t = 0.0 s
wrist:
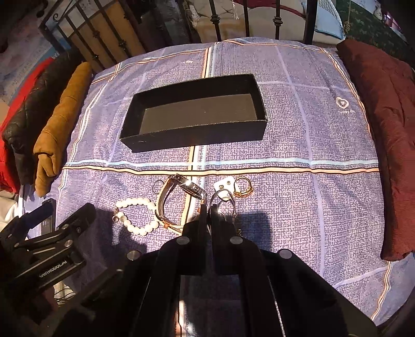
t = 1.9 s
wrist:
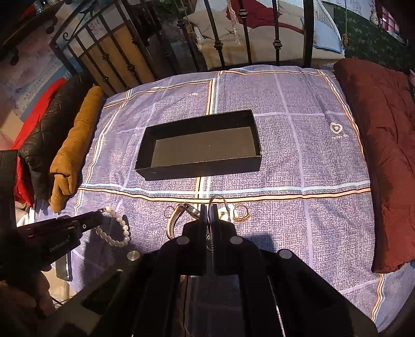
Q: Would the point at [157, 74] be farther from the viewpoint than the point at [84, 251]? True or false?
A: true
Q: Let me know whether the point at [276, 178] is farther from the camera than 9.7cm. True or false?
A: true
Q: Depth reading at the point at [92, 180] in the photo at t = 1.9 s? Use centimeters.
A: 31.4cm
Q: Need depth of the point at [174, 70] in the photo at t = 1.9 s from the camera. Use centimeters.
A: 62.3cm
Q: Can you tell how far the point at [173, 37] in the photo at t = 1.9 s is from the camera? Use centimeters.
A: 138.2cm
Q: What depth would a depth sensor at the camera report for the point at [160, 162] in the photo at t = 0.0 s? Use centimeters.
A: 21.8cm
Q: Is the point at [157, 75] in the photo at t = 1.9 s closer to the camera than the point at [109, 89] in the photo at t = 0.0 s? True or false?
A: false
